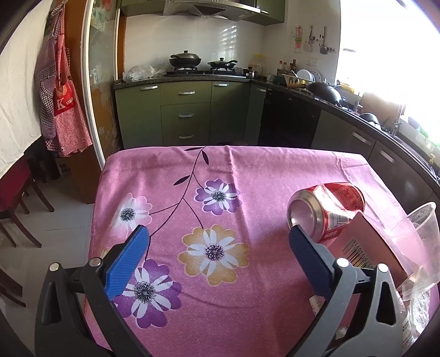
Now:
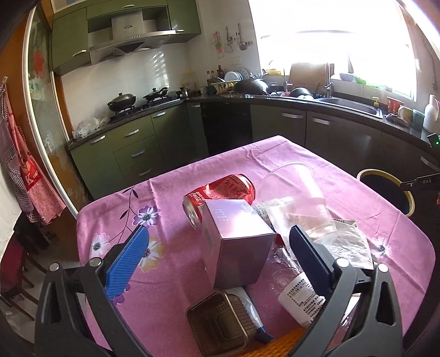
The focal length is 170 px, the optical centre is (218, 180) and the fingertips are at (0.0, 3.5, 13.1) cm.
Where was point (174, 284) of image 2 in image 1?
[259, 314]
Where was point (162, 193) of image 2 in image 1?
[243, 170]
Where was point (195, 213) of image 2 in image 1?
[320, 217]
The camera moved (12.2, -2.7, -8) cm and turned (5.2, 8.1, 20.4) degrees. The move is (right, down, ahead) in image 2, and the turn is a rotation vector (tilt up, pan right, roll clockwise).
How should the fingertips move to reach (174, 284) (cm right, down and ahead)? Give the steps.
In image 1: (259, 314)
Lens distortion: too large to triangulate
Estimated depth ≈ 19.0 cm
Right of the camera ≈ -5.9 cm
Down from the camera ≈ 14.0 cm
Offset = (right, down, depth) - fingertips = (-5.9, 14.0, 19.0) - (0.0, 3.5, 13.1) = (-5.9, 10.5, 5.9) cm
Between the fingers? no
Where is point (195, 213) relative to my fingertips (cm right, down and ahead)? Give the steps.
In image 1: (320, 217)
Lens distortion: too large to triangulate
Estimated depth ≈ 22.8 cm
Right of the camera ≈ -3.1 cm
Down from the camera ≈ 4.6 cm
Offset = (right, down, depth) - fingertips = (-3.1, 4.6, 22.8) - (0.0, 3.5, 13.1) = (-3.1, 1.1, 9.7) cm
Between the fingers? no
